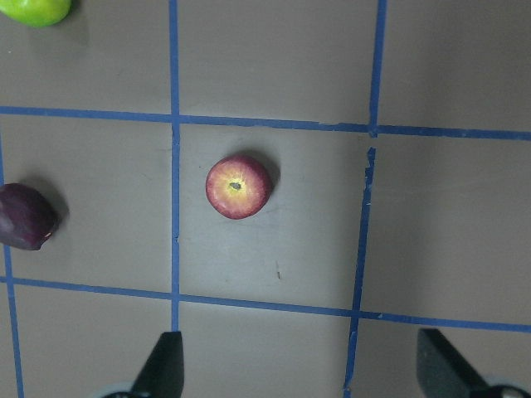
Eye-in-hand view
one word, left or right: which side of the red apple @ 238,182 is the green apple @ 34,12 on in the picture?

Left

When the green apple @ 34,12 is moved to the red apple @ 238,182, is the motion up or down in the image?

Down

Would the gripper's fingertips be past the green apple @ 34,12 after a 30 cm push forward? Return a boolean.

True

